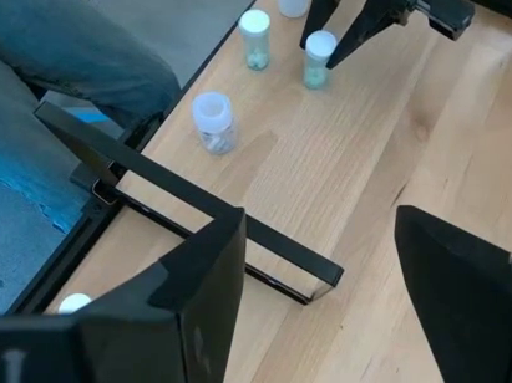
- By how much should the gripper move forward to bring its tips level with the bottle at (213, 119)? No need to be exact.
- 0.22 m
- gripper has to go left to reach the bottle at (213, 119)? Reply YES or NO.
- YES
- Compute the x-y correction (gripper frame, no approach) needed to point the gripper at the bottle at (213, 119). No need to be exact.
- 0.07 m to the left / 0.03 m down
